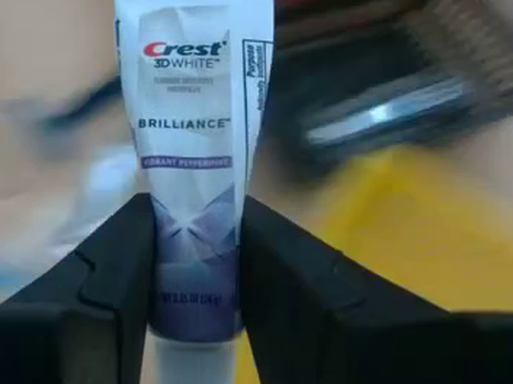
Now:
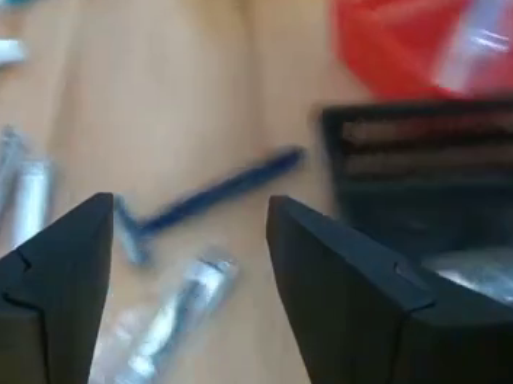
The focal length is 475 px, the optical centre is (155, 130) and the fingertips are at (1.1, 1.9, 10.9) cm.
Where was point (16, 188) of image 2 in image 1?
out of view
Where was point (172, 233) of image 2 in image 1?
[83, 124]
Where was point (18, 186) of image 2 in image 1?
out of view
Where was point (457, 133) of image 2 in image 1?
out of view
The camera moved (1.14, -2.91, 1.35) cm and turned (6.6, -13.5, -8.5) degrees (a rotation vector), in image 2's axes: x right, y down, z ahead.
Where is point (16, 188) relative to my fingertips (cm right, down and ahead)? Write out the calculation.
In image 1: out of view, so can't triangulate
Depth ≈ 28.5 cm
Right of the camera = (x - centre x) · depth / focal length = (16 - 155) · 28.5 / 475 = -8.3 cm
Down from the camera = (y - centre y) · depth / focal length = (188 - 130) · 28.5 / 475 = 3.5 cm
Offset = (right, down, depth) - fingertips = (-8.3, 3.5, 28.5) - (1.1, 1.9, 10.9) = (-9.4, 1.6, 17.6) cm
Would closing now pinch that exact spot? no
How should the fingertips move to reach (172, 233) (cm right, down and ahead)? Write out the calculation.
In image 1: (83, 124)
Lens distortion: small
Without the rotation = (83, 124) rotated by (-6.6, 13.5, 8.5) degrees = (193, 177)
Disparity in y = 177 - 233 = -56 px
Pixels from centre = 177 - 130 = 47 px
Depth = (focal length · move down - pixels from centre · move ahead) / disparity = (475 · (-2.91) - 47 · 1.35) / (-56) = (-1382.25 - 63.45) / (-56) = -1445.7 / (-56) = 25.8 cm
Right of the camera = (x - centre x) · depth / focal length = (172 - 155) · 25.8 / 475 = 0.9 cm
Down from the camera = (y - centre y) · depth / focal length = (233 - 130) · 25.8 / 475 = 5.6 cm
Offset = (right, down, depth) - fingertips = (0.9, 5.6, 25.8) - (1.1, 1.9, 10.9) = (-0.2, 3.7, 14.9) cm
Would closing now pinch that exact spot? no
